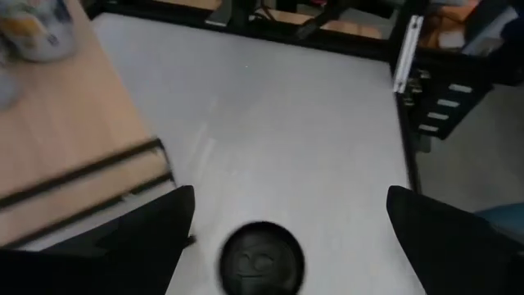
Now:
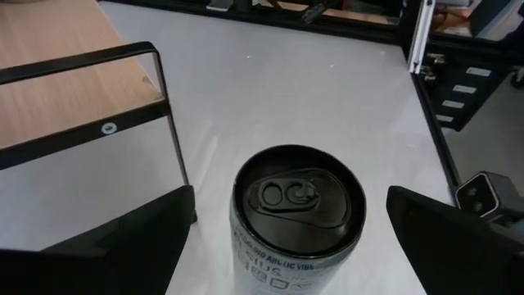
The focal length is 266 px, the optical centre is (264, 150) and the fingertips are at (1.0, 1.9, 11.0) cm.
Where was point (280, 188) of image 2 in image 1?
[249, 259]
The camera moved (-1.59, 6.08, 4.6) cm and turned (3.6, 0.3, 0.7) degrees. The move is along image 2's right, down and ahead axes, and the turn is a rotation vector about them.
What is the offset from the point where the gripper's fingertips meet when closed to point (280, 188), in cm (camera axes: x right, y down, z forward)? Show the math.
Same point in image 1: (249, 259)
Lens distortion: small
Corrected for the turn = (249, 259) rotated by (-3.6, -0.3, -0.7) degrees = (249, 279)
Disparity in y = 279 - 188 = 91 px
Pixels from centre = 279 - 150 = 129 px
Depth = (focal length × move down - pixels from centre × move ahead) / disparity = (266 × 6.08 - 129 × 4.6) / 91 = (1617.28 - 593.4) / 91 = 1023.88 / 91 = 11.3 cm
Right of the camera = (x - centre x) × depth / focal length = (280 - 264) × 11.3 / 266 = 0.7 cm
Down from the camera = (y - centre y) × depth / focal length = (188 - 150) × 11.3 / 266 = 1.6 cm
From the fingertips = (right, down, depth) - fingertips = (0.7, 1.6, 11.3) - (1.0, 1.9, 11.0) = (-0.3, -0.3, 0.3) cm
Between the fingers? yes
